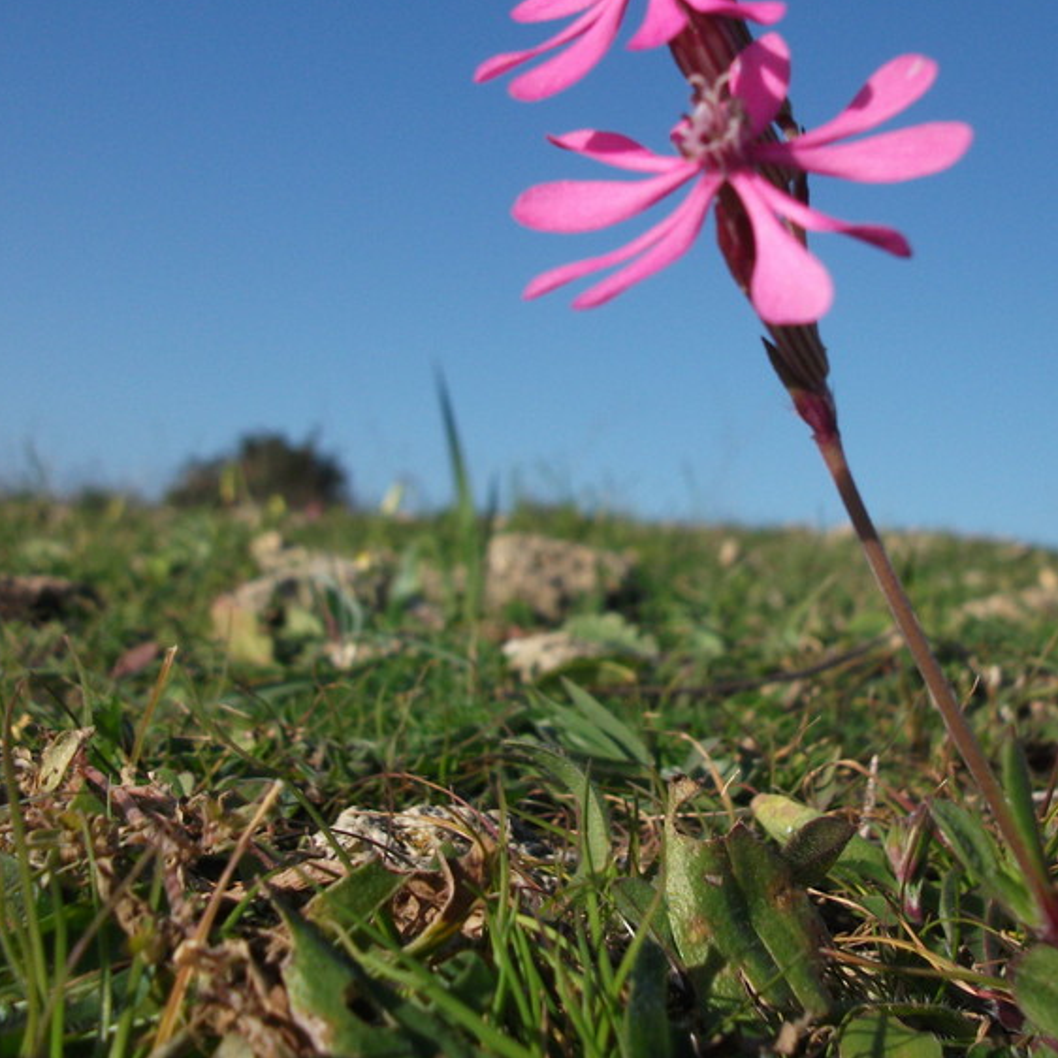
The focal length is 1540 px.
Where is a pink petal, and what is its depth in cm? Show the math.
Location: (644, 245)
Edge pixels: (526, 298), (716, 192)
Size in the image = sqrt((716 - 526)**2 + (298 - 192)**2) = 218 px
Real size ~ 1.3 cm
Depth = focal length * real size / size in the image = 1540 * 1.3 / 218 = 9.2 cm
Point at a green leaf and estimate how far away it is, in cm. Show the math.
Location: (744, 917)
Edge pixels: (671, 831), (827, 1011)
Size in the image = sqrt((827 - 671)**2 + (1011 - 831)**2) = 238 px
Real size ~ 1.6 cm
Depth = focal length * real size / size in the image = 1540 * 1.6 / 238 = 10.4 cm
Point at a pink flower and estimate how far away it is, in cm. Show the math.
Location: (742, 170)
Edge pixels: (518, 219), (970, 127)
Size in the image = sqrt((970 - 518)**2 + (219 - 127)**2) = 461 px
Real size ~ 2.7 cm
Depth = focal length * real size / size in the image = 1540 * 2.7 / 461 = 9.0 cm
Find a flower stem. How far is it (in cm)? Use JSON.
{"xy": [947, 701], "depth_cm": 9.4}
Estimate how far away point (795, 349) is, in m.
0.093
